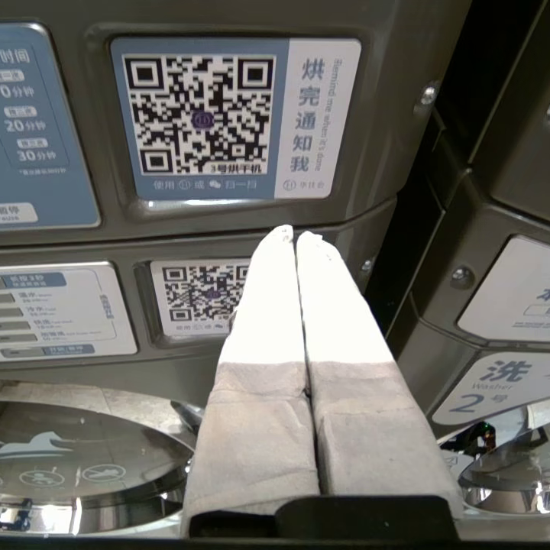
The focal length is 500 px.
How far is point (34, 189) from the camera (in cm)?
23.8
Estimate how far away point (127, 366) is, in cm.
37.5
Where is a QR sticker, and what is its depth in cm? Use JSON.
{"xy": [198, 94], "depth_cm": 21.1}
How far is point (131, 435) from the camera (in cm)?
53.2
